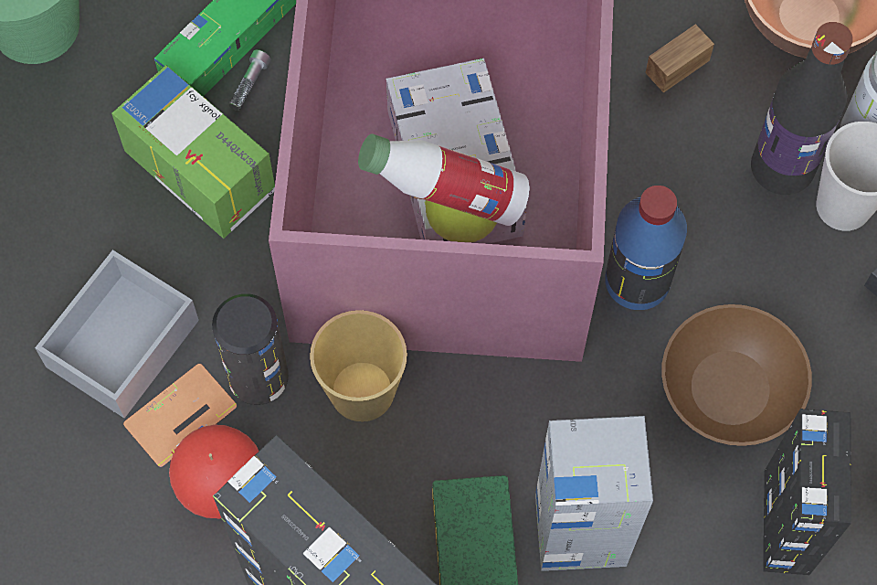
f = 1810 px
[request] Depth ordering question: the box located at (808, 492) in front of the bolt located at (249, 78) relative to the camera? True or false?
[reply] True.
[request] Tell me the distance between the camera and the bottle located at (646, 249). A rough figure will do.
[reply] Looking through the camera, the bottle located at (646, 249) is about 5 ft away.
[request] what depth is the card located at (179, 413) at
A rough figure will do.
[reply] Seen from the camera, the card located at (179, 413) lies at a depth of 5 ft.
